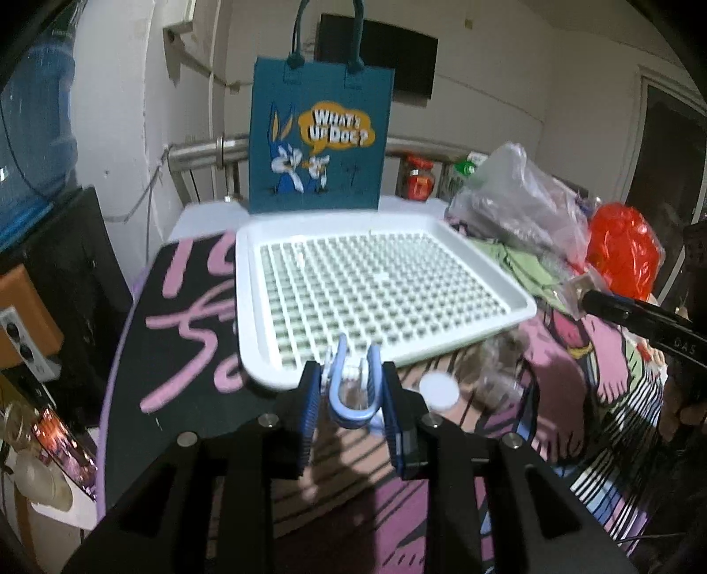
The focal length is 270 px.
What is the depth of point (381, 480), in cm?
15.3
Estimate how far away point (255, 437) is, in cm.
6.9
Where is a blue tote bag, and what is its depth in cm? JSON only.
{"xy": [317, 116], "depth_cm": 40.4}
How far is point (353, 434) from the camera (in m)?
0.180
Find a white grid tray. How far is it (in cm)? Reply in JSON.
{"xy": [398, 281], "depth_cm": 31.6}
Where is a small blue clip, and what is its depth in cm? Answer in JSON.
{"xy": [347, 417], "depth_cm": 9.9}
